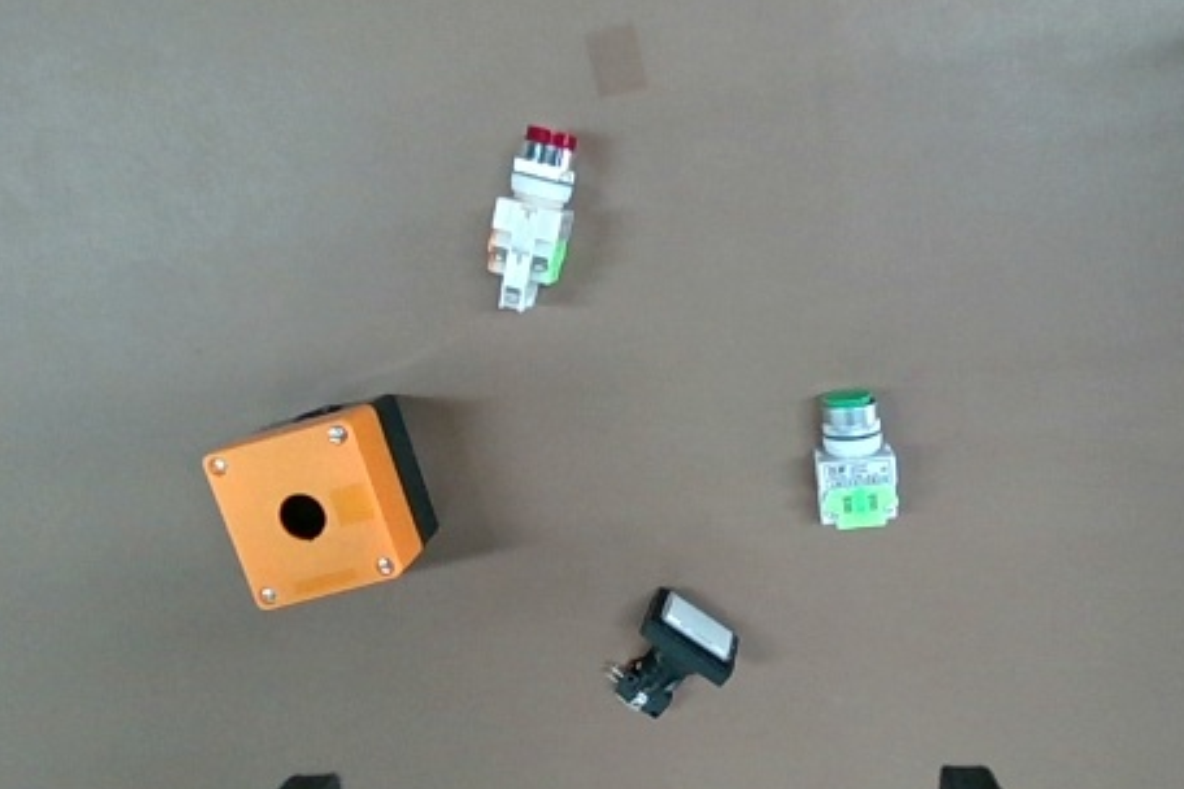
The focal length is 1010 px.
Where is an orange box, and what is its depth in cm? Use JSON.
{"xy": [325, 504], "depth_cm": 44.2}
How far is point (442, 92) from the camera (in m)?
0.469
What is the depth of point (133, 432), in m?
0.507
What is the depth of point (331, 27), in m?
0.463
